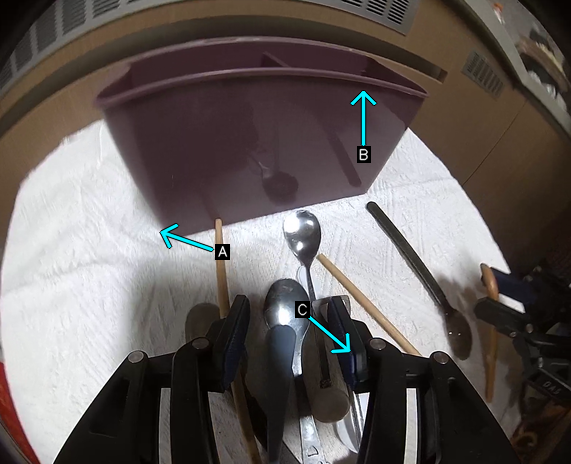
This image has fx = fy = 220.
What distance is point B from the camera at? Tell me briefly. Roughly 9.0cm from the viewpoint.
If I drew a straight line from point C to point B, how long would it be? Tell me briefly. ~11.7cm
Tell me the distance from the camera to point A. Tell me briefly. 14.0cm.
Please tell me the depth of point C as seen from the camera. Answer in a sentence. Its depth is about 7.3cm.
